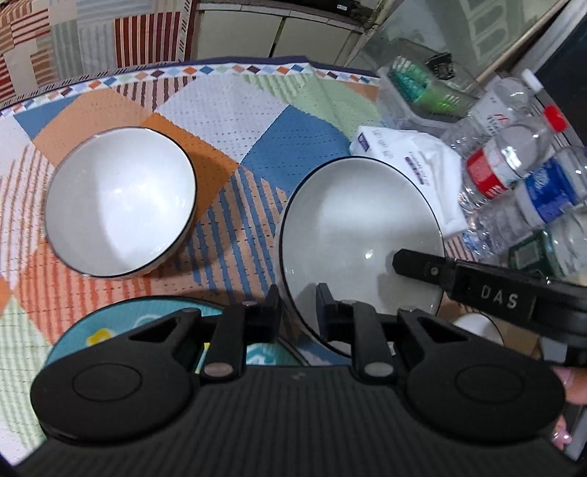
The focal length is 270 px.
Tell me the distance from the viewpoint to point (433, 290).
(A) 172 cm (B) 36 cm (C) 17 cm (D) 79 cm
(C) 17 cm
Depth estimate for point (471, 135), please.
(A) 29 cm (B) 61 cm
(A) 29 cm
I'm trying to tell which is farther from the camera, point (414, 19) or point (465, 418).
(A) point (465, 418) (B) point (414, 19)
(B) point (414, 19)
Any idea how far point (390, 138) is from point (465, 418)?
(A) 19 cm (B) 27 cm
(B) 27 cm
Of point (400, 280) and point (390, 138), which has the smaller depth?
(A) point (390, 138) (B) point (400, 280)
(B) point (400, 280)
Point (507, 164): less than 40 cm from camera?
(A) Yes (B) No
(A) Yes
How far do you reckon point (400, 280) is from point (507, 164)?
(A) 13 cm (B) 21 cm (C) 32 cm
(B) 21 cm
